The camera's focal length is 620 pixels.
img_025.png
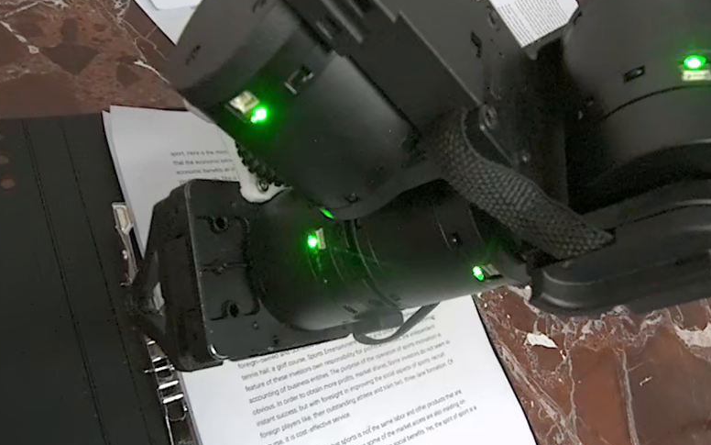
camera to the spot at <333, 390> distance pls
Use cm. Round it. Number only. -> 37
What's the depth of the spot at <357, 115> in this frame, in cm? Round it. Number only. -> 15
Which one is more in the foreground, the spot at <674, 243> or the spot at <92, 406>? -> spot at <674, 243>
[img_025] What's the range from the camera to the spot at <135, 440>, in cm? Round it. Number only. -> 32
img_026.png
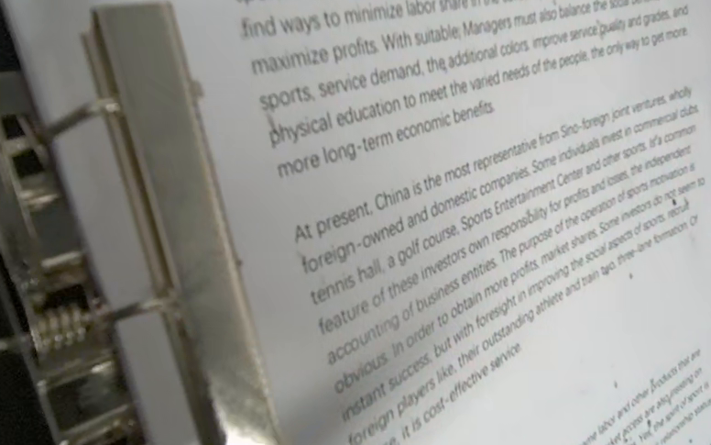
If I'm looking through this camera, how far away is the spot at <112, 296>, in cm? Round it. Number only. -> 10
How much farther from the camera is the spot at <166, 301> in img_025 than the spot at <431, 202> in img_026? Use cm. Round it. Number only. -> 15
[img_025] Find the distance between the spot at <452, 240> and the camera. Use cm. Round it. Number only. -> 19
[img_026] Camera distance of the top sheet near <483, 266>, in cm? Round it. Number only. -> 14
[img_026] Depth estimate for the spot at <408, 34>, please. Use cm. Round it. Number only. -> 13
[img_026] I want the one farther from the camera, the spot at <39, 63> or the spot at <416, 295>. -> spot at <416, 295>
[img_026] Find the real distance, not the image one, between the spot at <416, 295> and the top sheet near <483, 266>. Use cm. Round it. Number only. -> 2
